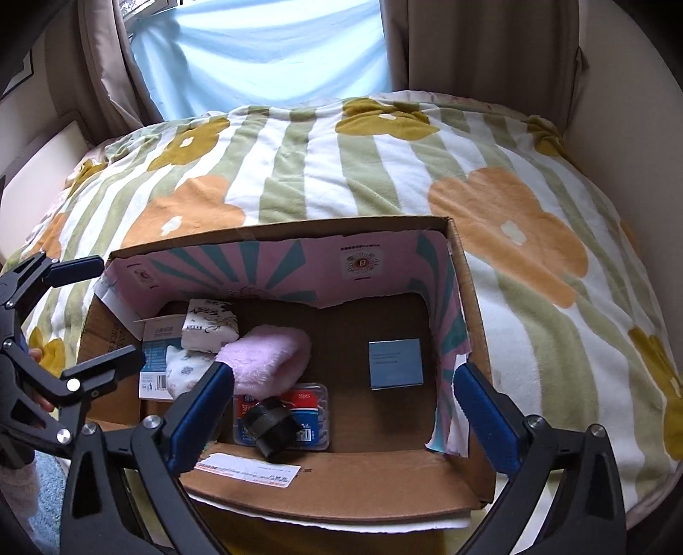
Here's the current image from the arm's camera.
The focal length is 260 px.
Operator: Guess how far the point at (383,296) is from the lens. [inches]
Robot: 9.2 inches
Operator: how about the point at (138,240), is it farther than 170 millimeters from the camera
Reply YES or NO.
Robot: YES
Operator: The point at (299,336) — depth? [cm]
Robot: 20.2 centimeters
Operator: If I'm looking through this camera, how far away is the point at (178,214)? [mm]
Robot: 374 millimeters
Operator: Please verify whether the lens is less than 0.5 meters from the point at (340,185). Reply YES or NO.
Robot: YES
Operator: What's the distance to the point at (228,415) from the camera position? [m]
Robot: 0.195 meters
